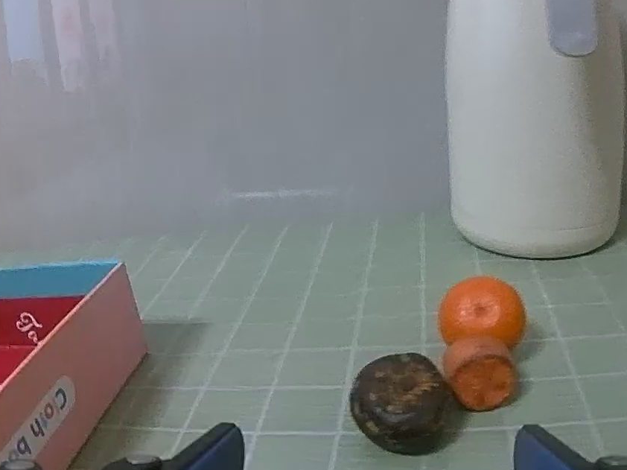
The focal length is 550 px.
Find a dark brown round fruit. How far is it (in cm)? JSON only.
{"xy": [400, 395], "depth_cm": 21.1}
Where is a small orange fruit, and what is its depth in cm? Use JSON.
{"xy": [483, 304], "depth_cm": 24.7}
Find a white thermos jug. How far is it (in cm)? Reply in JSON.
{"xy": [533, 68], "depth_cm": 29.7}
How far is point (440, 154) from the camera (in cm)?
44.8
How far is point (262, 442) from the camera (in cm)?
22.5
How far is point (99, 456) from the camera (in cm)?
22.0
